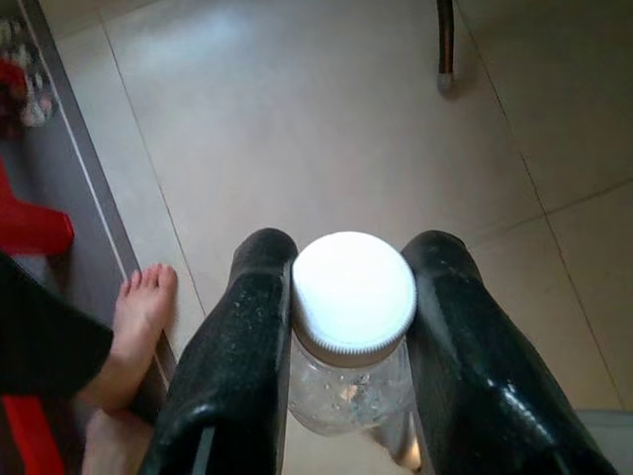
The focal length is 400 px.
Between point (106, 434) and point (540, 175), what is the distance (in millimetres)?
794

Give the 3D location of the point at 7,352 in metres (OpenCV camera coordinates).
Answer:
(-0.284, 0.109, 0.362)

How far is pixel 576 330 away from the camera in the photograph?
2.188ft

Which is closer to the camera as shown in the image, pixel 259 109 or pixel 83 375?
pixel 83 375

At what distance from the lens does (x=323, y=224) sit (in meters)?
0.669

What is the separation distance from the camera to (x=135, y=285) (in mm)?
639

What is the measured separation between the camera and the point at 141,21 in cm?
69.0

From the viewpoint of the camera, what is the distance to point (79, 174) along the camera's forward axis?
2.281ft

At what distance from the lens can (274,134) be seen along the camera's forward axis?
67.6cm

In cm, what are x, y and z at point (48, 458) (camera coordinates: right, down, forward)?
(-40.8, 34.1, 59.9)

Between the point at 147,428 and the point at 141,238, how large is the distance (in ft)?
0.971

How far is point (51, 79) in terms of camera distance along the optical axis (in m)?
0.703

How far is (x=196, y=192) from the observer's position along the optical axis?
670 millimetres

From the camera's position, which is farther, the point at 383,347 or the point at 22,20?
the point at 22,20

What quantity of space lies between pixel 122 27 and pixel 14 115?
0.802 ft

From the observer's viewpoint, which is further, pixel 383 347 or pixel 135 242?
pixel 135 242

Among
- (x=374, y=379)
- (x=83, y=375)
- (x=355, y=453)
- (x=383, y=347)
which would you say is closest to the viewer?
(x=383, y=347)

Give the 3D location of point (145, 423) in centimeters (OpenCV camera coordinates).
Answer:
(-27.1, 29.6, 61.8)

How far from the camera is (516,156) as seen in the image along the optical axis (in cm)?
68.6

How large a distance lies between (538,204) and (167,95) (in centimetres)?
65.7

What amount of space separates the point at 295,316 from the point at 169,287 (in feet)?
2.040

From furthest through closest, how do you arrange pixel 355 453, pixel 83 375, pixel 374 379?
pixel 355 453 → pixel 83 375 → pixel 374 379

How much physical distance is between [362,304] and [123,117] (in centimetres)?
72.5
